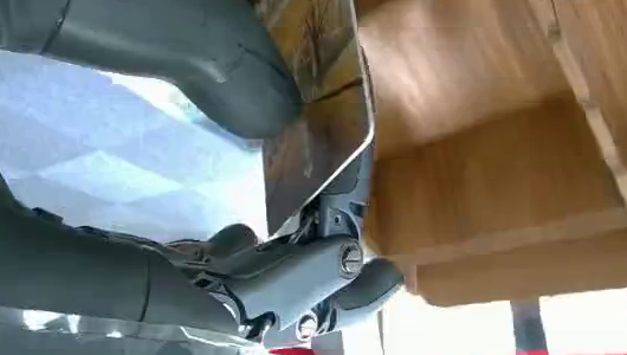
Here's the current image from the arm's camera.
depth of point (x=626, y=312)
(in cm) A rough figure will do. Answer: 298 centimetres
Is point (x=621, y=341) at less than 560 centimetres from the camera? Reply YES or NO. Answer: YES
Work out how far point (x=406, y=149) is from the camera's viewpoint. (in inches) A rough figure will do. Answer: 9 inches
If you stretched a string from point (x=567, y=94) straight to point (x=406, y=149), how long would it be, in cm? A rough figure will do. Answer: 7 centimetres
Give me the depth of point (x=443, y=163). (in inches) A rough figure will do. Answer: 9 inches
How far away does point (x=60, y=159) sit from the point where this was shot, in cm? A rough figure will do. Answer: 224 centimetres
